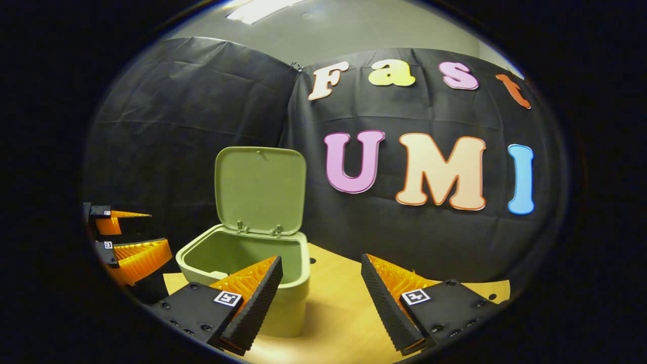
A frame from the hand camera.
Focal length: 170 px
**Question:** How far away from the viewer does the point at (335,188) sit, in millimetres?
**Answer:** approximately 738 millimetres

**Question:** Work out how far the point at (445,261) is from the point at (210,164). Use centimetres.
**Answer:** approximately 131.5 centimetres

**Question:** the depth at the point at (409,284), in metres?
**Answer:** approximately 0.085 metres

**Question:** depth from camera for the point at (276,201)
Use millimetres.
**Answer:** approximately 315 millimetres

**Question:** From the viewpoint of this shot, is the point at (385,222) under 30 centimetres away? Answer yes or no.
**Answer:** no

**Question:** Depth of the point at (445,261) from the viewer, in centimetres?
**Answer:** approximately 42.8 centimetres

